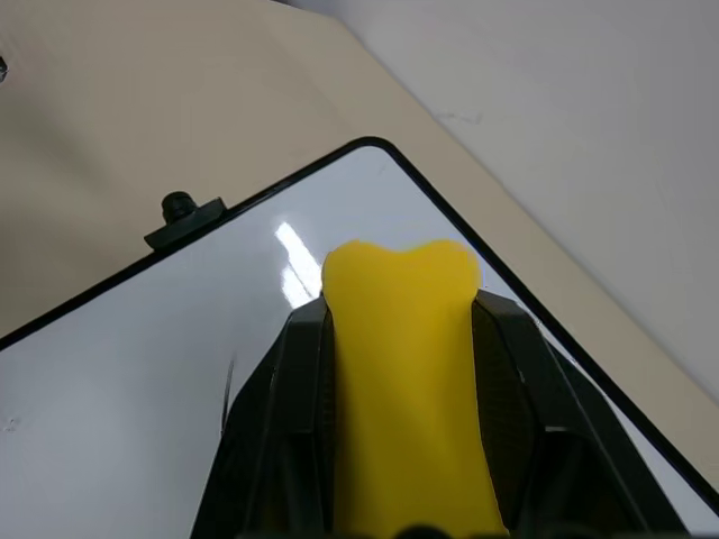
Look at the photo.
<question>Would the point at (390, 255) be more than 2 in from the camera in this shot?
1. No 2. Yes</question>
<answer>2.</answer>
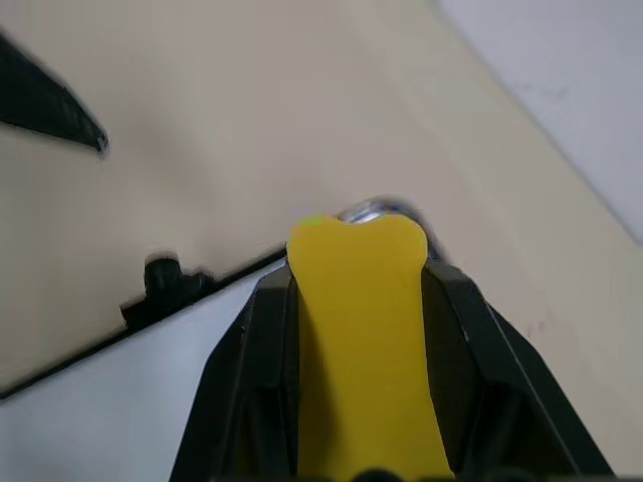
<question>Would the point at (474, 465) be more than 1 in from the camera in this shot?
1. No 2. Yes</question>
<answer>2.</answer>
